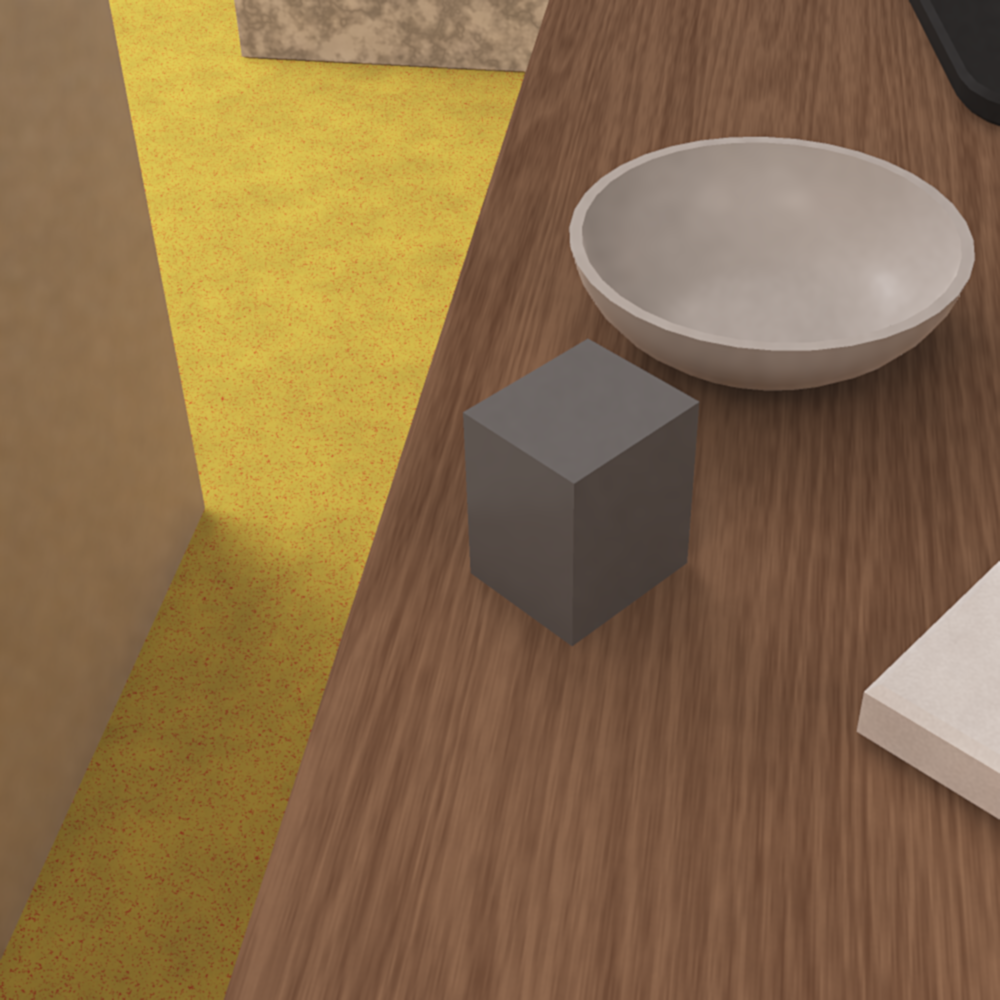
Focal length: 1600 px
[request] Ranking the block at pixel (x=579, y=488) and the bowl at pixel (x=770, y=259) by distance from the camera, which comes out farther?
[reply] the bowl
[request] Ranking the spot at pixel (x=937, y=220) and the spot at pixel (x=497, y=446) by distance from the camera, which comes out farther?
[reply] the spot at pixel (x=937, y=220)
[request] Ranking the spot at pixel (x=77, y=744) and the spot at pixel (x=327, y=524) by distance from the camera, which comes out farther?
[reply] the spot at pixel (x=327, y=524)
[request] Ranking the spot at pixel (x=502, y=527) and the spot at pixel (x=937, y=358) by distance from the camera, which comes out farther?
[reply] the spot at pixel (x=937, y=358)
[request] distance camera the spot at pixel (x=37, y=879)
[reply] approx. 1.046 m
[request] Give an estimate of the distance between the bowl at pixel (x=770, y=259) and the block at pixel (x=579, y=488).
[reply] approx. 0.150 m
